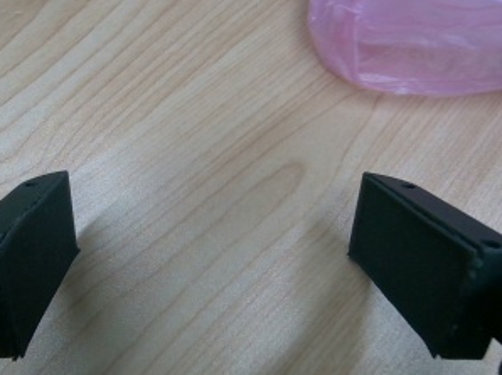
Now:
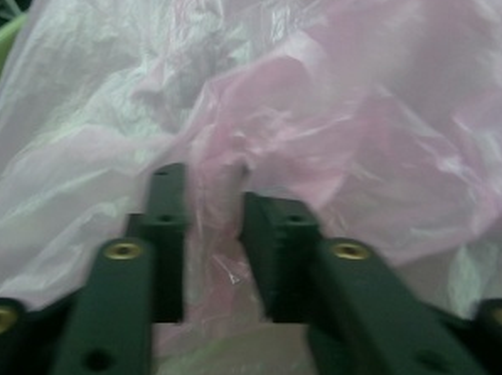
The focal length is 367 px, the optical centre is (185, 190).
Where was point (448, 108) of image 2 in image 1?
out of view
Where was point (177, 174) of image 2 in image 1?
moved
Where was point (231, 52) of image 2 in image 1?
out of view
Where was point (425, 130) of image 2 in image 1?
out of view
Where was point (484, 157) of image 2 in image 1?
out of view
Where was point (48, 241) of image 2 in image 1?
out of view
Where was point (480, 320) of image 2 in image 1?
on the gripper
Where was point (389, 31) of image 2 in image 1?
out of view
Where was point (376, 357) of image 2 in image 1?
on the gripper
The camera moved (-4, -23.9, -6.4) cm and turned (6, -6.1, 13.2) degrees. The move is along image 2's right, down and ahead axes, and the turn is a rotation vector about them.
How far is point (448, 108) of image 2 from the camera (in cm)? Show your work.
Same point in image 1: out of view, so can't triangulate
Depth ≈ 10.5 cm
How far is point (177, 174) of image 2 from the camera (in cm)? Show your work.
Same point in image 1: it moved, so can't triangulate
Depth ≈ 9.8 cm
